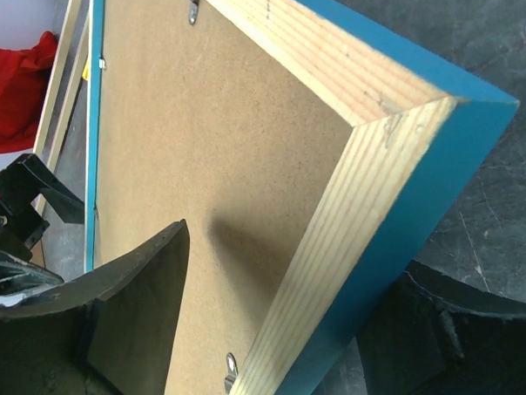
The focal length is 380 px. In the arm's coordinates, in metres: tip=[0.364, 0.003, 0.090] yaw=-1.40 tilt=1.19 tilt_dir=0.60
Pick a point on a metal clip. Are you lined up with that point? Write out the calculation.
Metal clip: at (194, 15)
Where the gripper would land if lowered vertically: (264, 229)
Error right in the picture ≈ -0.024 m
Error up in the picture ≈ 0.094 m
Picture right, in the arm's axes = (cos(yaw), sin(yaw)) = (cos(-1.40), sin(-1.40)) = (0.170, -0.985)
Picture up, in the arm's axes = (-sin(yaw), cos(yaw)) = (0.985, 0.170)
Move = error right * picture right + error up * picture up = -0.024 * (0.170, -0.985) + 0.094 * (0.985, 0.170) = (0.089, 0.040) m
Target = tip + move = (0.364, 0.003) + (0.089, 0.040) = (0.453, 0.043) m
Length of the move = sqrt(0.089^2 + 0.040^2) = 0.098 m
Lined up (within 0.02 m)? 0.098 >= 0.02, so no
